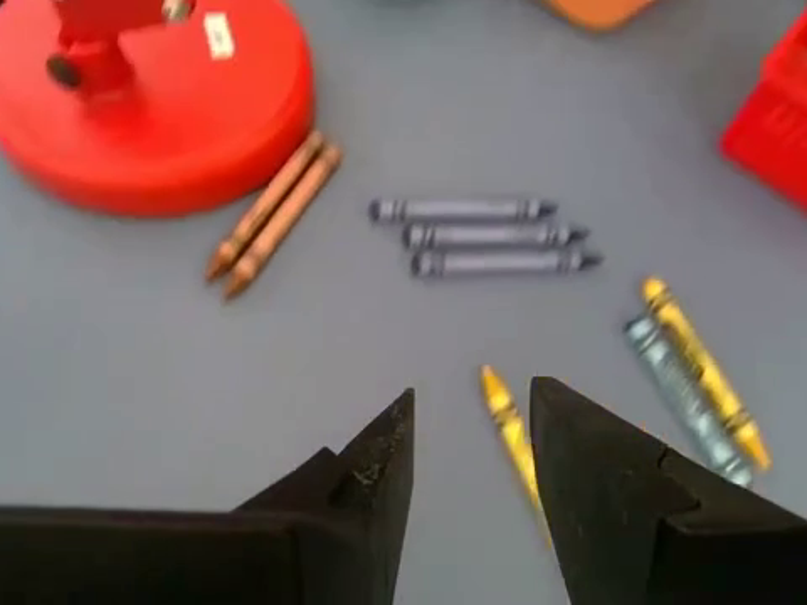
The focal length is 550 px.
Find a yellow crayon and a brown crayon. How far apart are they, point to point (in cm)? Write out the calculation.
Yellow crayon: at (742, 427), depth ~ 23.1 cm
Brown crayon: at (266, 242), depth ~ 23.2 cm
Difference in the image plane ~ 21.8 cm
Depth difference = 23.2 - 23.1 = 0.1 cm
Distance = sqrt(difference in the image plane**2 + depth difference**2) = sqrt(21.8**2 + 0.1**2) = 21.8 cm
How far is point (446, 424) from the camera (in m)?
0.219
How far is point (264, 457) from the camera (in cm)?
20.3
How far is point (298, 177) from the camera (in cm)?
25.3
